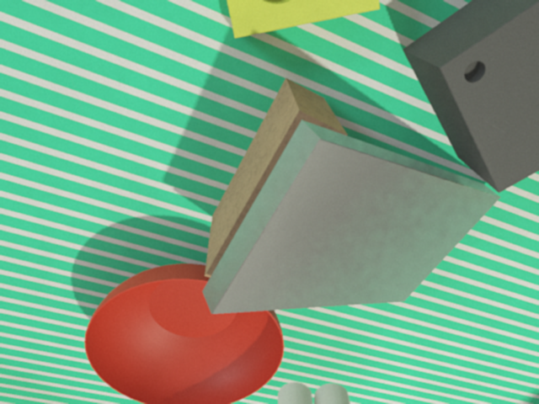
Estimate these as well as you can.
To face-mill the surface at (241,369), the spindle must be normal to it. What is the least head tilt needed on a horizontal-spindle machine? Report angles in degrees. 34°.
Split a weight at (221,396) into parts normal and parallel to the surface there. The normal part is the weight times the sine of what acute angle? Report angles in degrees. 7°.
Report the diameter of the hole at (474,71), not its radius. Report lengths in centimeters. 1.2 cm.
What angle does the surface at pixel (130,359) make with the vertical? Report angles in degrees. 36°.
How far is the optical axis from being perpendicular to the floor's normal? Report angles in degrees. 59°.
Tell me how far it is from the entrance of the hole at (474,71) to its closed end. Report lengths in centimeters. 0.8 cm.
